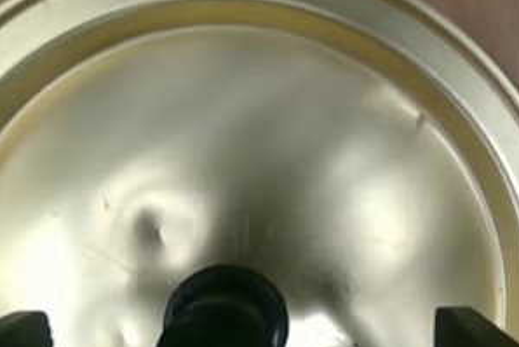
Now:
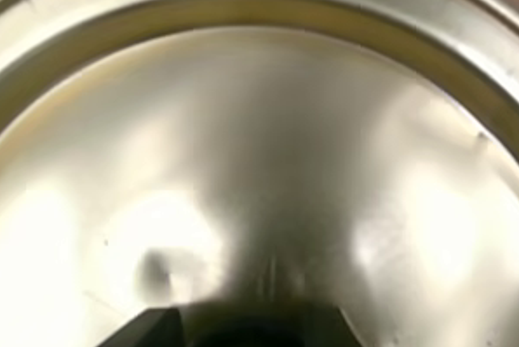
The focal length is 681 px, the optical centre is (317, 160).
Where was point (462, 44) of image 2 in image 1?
moved
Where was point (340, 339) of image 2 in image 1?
on the gripper
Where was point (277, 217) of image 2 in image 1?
moved
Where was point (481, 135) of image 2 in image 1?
moved
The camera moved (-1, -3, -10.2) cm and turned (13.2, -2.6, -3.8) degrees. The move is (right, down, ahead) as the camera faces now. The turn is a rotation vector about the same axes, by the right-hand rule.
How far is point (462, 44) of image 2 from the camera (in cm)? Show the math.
In image 1: it moved, so can't triangulate
Depth ≈ 13.5 cm
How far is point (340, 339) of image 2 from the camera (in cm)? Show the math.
In image 1: it moves with the camera, so can't triangulate
Depth ≈ 10.8 cm
